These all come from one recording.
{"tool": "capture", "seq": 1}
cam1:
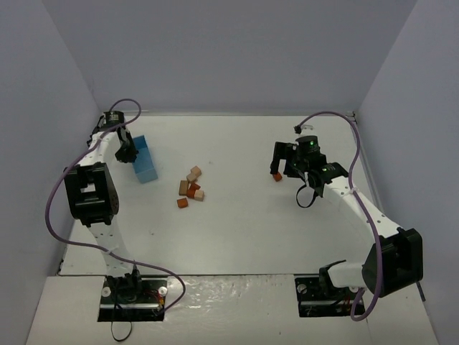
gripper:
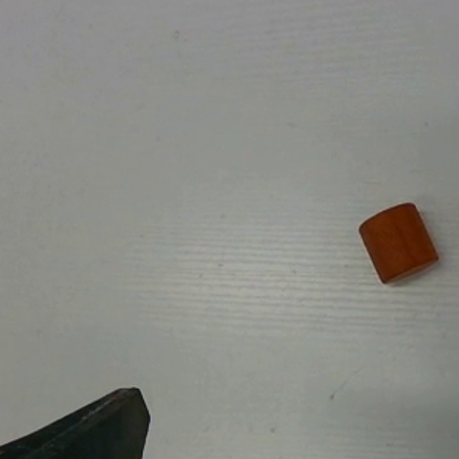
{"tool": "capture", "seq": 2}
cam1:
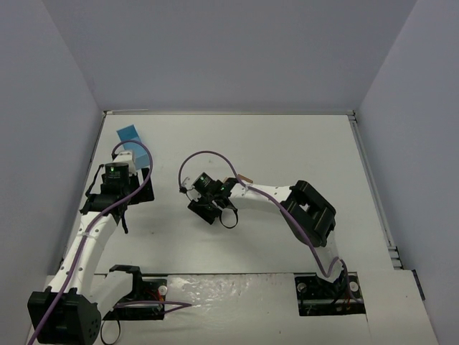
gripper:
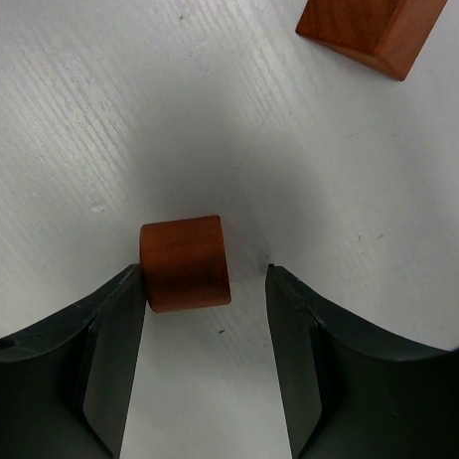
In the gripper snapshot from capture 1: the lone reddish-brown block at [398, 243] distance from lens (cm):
27.4
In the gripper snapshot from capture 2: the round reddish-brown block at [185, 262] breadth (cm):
2.9
